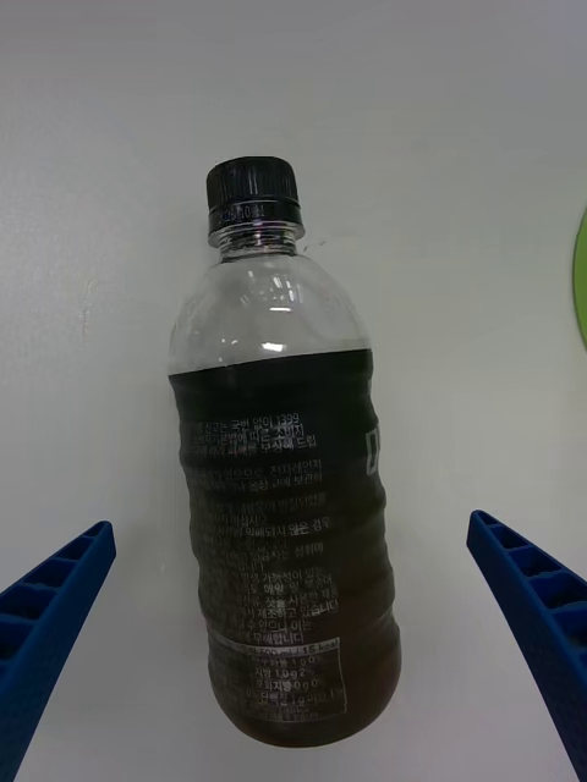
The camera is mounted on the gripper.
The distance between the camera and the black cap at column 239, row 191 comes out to 15 centimeters.
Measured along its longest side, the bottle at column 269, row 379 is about 18 centimeters.
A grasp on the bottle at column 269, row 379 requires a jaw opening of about 6 centimeters.
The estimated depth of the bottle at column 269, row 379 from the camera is 13 centimeters.
